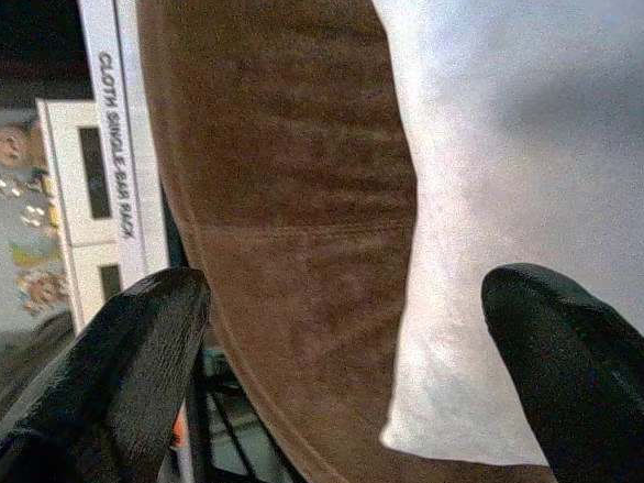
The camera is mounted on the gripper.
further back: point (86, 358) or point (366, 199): Point (366, 199).
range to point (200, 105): 38 centimeters.
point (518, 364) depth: 9 centimeters.
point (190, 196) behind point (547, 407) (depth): 35 centimeters.
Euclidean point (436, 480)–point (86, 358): 38 centimeters.
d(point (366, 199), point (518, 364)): 30 centimeters.
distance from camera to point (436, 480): 37 centimeters.
